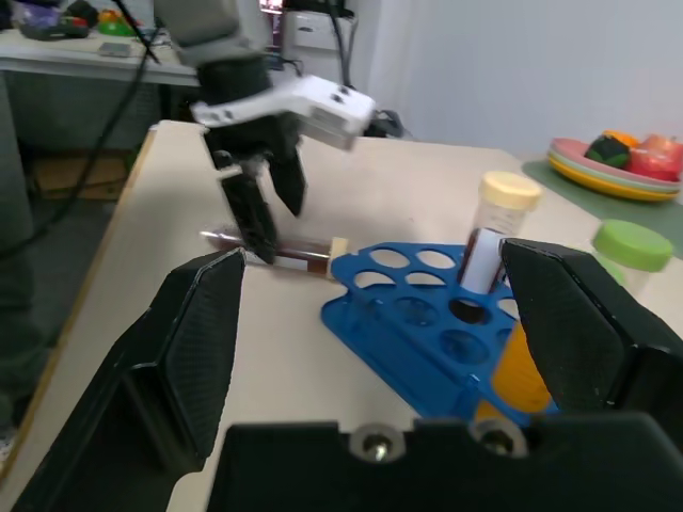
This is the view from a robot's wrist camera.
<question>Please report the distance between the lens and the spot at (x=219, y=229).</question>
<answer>approx. 34.6 centimeters</answer>
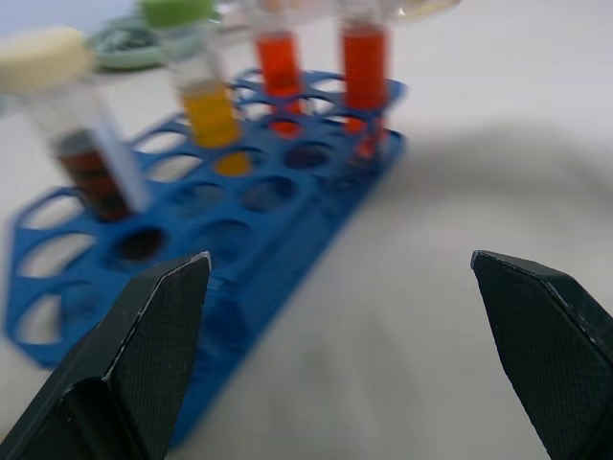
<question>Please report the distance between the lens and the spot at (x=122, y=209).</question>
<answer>approx. 17.0 centimeters</answer>
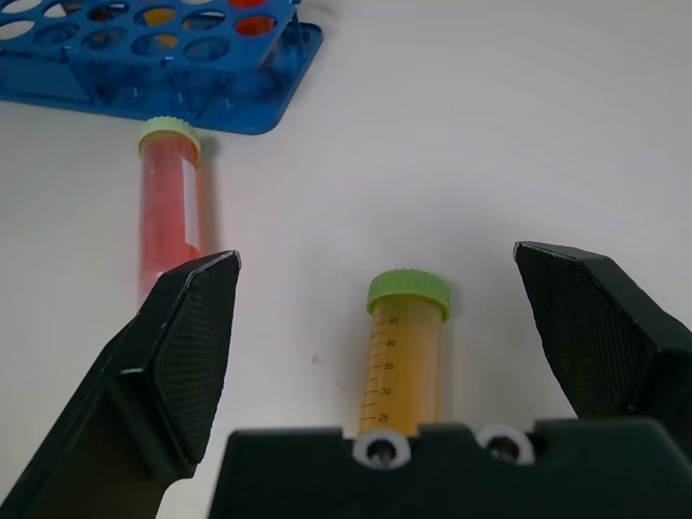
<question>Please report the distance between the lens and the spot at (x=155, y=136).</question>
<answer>approx. 23.3 centimeters</answer>
